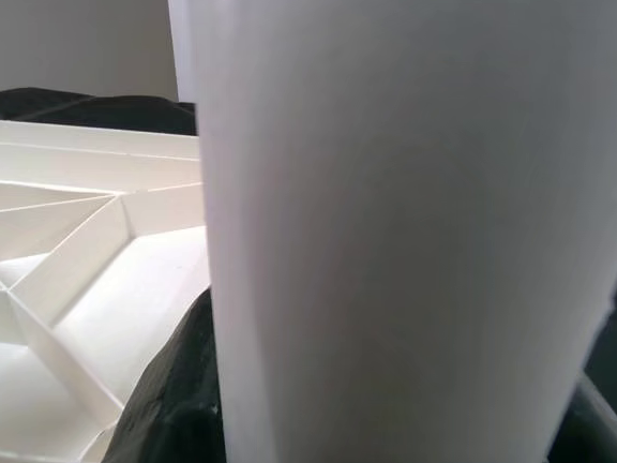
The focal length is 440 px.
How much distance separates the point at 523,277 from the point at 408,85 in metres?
0.026

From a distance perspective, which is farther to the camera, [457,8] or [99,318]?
[99,318]

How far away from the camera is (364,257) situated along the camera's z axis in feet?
0.167

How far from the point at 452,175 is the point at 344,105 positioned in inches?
0.54

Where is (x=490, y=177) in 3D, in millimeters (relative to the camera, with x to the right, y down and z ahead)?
(19, -6, 47)

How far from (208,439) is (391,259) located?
0.118 feet

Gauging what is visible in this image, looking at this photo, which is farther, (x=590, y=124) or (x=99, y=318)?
(x=99, y=318)

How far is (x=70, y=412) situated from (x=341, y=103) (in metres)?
0.176

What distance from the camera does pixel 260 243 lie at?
2.14 inches

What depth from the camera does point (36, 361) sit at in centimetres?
19.1

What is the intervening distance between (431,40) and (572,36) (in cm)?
1.4

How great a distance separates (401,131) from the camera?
1.80 inches

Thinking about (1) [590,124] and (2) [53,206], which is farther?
(2) [53,206]

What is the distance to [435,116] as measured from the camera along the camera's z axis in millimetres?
45

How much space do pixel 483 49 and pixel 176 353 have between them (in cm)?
5.8

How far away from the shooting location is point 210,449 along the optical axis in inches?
2.36

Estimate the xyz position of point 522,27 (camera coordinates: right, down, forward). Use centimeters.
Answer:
(2.1, -2.0, 4.2)

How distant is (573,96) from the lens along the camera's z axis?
0.146 ft

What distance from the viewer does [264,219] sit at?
53 millimetres

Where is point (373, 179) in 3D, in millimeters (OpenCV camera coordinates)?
(7, -6, 48)

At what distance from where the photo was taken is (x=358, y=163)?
47 millimetres
